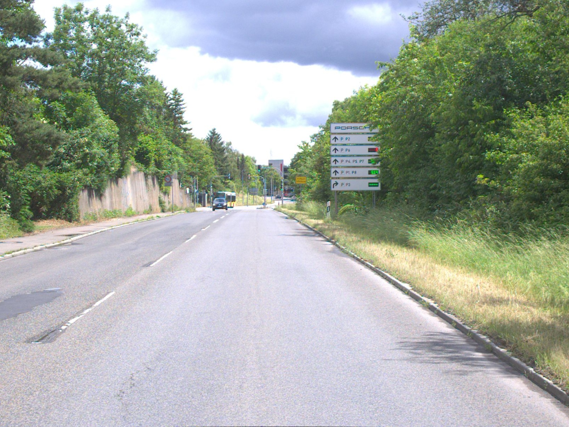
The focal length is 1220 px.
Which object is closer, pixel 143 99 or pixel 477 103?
pixel 477 103

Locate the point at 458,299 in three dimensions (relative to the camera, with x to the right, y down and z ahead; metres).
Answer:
(2.24, 1.10, 15.75)

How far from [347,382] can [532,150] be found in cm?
2094

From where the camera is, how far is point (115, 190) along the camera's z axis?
6827cm

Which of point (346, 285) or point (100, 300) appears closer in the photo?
point (100, 300)

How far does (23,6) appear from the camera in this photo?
44.9 meters

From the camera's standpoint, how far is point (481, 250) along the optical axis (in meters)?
23.7

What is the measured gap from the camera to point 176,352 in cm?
1162

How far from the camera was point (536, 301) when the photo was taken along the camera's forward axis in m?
16.0

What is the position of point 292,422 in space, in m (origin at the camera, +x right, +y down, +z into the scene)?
(0.05, 1.38, 8.12)

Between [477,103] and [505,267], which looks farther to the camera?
[477,103]

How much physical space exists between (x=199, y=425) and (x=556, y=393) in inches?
113

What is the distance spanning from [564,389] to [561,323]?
3855 mm

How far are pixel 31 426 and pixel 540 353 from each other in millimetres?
4652

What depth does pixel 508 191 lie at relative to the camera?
97.2 ft

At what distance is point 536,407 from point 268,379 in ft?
7.35

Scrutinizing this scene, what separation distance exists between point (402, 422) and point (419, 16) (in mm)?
38839

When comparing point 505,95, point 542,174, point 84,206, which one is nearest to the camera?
point 542,174

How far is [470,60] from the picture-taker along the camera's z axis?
3676 cm

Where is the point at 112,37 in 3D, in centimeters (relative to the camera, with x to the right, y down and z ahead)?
(-1029, -1046, 7272)

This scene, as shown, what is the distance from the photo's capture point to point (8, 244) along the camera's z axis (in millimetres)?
36107

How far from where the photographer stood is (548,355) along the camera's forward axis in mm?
10374

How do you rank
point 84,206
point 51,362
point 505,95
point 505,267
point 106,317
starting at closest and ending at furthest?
point 51,362 → point 106,317 → point 505,267 → point 505,95 → point 84,206
